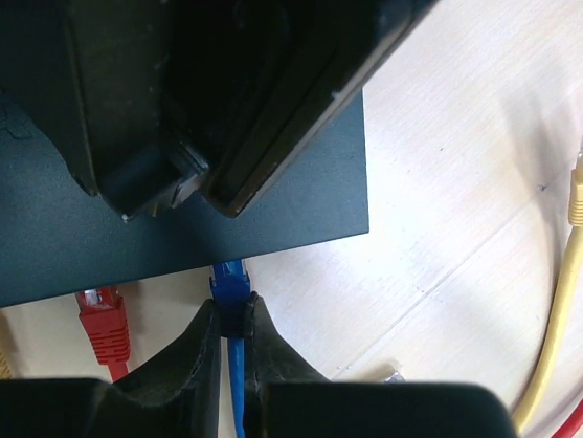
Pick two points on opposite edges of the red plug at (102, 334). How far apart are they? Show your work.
Physical size ≈ 1.3 cm
Opposite edges: (88, 337), (128, 330)
Apparent size = √((128 - 88)² + (337 - 330)²) = 41 px
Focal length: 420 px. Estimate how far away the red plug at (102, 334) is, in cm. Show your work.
Distance = focal length · physical size / apparent size = 420 · 1.3 / 41 = 13.3 cm
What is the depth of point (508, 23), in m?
0.14
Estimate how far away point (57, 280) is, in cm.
12.3
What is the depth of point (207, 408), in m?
0.07
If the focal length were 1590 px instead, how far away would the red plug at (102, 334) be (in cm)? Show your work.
Distance = focal length · physical size / apparent size = 1590 · 1.3 / 41 = 50.4 cm
